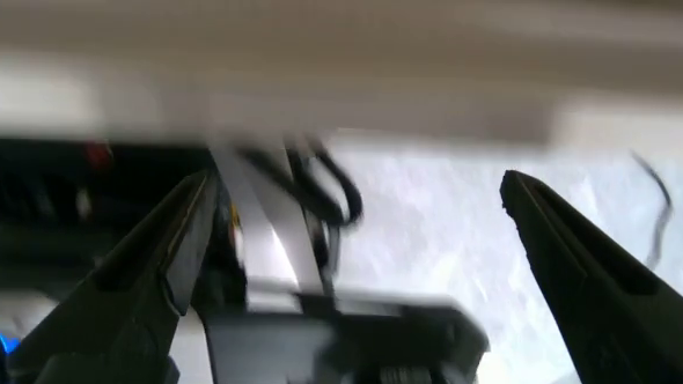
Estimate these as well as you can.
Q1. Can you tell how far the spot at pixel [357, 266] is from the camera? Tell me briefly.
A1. Around 0.911 meters.

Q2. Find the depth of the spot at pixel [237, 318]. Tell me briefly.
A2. Maybe 0.289 meters.

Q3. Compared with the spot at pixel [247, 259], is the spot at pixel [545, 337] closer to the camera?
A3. nope

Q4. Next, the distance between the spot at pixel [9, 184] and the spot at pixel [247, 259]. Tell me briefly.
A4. Best guess: 0.301 meters.

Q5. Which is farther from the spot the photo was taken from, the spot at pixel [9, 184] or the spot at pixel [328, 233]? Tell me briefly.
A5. The spot at pixel [328, 233], I'd say.

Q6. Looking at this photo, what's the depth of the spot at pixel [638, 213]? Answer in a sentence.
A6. The depth is 0.886 meters.

